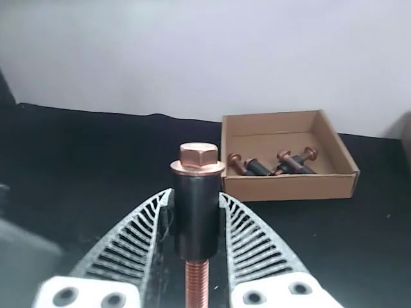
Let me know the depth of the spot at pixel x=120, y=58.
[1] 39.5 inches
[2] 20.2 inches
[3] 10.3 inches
[2] 20.2 inches
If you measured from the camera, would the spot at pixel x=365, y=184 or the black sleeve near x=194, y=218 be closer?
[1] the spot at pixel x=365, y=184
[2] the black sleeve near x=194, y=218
[2] the black sleeve near x=194, y=218
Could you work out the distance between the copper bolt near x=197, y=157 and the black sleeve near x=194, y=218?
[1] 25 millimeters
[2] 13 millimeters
[1] 25 millimeters
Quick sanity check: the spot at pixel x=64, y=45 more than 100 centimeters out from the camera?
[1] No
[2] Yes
[1] No
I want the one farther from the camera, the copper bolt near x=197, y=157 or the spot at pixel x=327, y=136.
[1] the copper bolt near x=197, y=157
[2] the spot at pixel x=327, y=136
[2] the spot at pixel x=327, y=136
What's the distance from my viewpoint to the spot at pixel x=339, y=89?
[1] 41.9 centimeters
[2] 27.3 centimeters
[1] 41.9 centimeters
